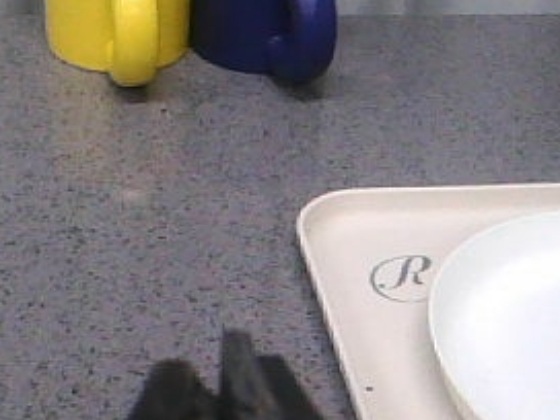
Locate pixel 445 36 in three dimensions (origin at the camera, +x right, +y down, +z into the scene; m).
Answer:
(0.107, -0.113, 0.664)

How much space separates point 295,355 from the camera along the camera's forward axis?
0.390 metres

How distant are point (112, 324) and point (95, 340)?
12 mm

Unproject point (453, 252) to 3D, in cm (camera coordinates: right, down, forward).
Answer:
(7.1, 1.7, 42.2)

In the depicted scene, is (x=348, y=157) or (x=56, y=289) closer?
(x=56, y=289)

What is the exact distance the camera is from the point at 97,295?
41.0cm

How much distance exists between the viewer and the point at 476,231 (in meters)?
0.471

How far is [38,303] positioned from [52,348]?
2.8 cm

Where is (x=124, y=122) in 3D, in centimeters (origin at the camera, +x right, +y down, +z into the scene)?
(-8.3, -4.7, 53.6)

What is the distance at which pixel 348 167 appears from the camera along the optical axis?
51.3cm

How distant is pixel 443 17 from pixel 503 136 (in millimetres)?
166

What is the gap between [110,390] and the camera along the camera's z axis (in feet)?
1.199

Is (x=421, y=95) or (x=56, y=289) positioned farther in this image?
(x=421, y=95)

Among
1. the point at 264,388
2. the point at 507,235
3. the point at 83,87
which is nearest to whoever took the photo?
the point at 264,388

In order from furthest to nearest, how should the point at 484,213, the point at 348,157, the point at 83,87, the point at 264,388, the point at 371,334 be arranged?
the point at 83,87 → the point at 348,157 → the point at 484,213 → the point at 371,334 → the point at 264,388

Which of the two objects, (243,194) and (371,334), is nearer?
(371,334)

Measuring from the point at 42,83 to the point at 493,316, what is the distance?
29.0 centimetres

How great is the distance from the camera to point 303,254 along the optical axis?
429 millimetres

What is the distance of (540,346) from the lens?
0.404 m

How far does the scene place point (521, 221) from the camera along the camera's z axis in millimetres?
447

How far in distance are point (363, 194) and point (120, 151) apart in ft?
0.418

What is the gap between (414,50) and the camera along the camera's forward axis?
641 millimetres

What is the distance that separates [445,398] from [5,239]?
19.9cm
